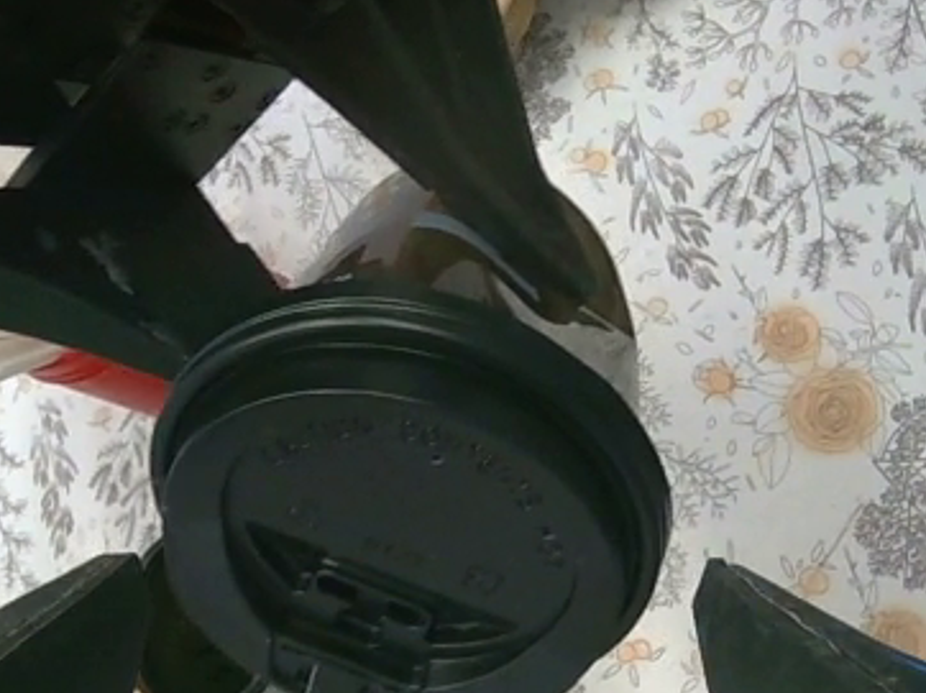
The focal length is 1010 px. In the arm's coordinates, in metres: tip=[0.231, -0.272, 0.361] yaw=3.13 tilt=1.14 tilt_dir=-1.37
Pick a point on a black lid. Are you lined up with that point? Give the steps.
Black lid: at (418, 507)
Going straight down, the gripper lands at: (467, 595)
Error right in the image: about -0.002 m
Error up in the image: about 0.012 m
Image right, in the arm's axes = (cos(yaw), sin(yaw)) = (cos(3.13), sin(3.13)) = (-1.000, 0.012)
Image up, in the arm's axes = (-sin(yaw), cos(yaw)) = (-0.012, -1.000)
Move = error right * image right + error up * image up = -0.002 * (-1.000, 0.012) + 0.012 * (-0.012, -1.000) = (0.002, -0.012) m
New position = tip + move = (0.231, -0.272) + (0.002, -0.012) = (0.233, -0.284) m
Length of the move = sqrt(0.002^2 + (-0.012)^2) = 0.012 m
Lined up (within 0.02 m)? 0.012 < 0.02, so yes
